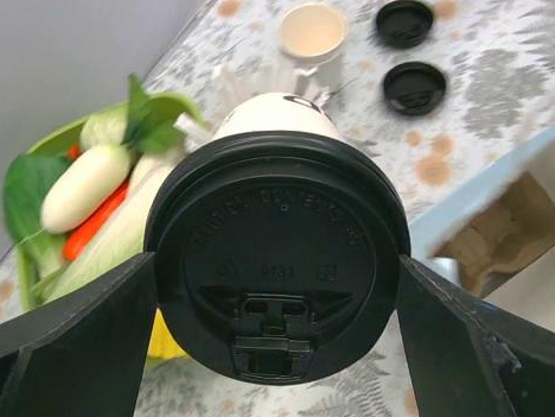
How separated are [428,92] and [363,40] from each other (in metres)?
0.141

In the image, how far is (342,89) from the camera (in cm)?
69.7

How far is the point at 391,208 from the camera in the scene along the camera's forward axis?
0.459ft

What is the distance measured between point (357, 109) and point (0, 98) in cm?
48.0

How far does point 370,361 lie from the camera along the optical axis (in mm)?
544

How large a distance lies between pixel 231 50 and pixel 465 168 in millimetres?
413

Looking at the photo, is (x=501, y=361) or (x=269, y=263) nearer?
(x=501, y=361)

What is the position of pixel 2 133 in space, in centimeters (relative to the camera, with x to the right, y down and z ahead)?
(-36.7, -10.0, 62.1)

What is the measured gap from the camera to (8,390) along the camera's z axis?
2.68 inches

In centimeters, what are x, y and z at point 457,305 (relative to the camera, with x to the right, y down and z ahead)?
(3.9, 2.1, 10.1)

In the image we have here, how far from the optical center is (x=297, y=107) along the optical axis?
204mm

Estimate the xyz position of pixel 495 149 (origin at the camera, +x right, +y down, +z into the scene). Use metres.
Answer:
(0.291, -0.079, 0.617)

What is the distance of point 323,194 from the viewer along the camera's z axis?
0.436 feet

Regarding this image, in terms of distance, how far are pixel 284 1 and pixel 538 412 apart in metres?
0.814

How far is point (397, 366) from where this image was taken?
53.7 centimetres

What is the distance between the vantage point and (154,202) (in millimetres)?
143

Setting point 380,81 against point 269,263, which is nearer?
point 269,263

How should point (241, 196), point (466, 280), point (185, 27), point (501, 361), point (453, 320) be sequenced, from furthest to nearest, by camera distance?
1. point (185, 27)
2. point (466, 280)
3. point (241, 196)
4. point (453, 320)
5. point (501, 361)

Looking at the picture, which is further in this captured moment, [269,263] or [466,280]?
[466,280]

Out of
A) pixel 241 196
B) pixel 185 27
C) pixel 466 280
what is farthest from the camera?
pixel 185 27

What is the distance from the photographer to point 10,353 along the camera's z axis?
7.2cm

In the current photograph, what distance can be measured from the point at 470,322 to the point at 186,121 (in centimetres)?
41.7

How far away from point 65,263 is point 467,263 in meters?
0.478
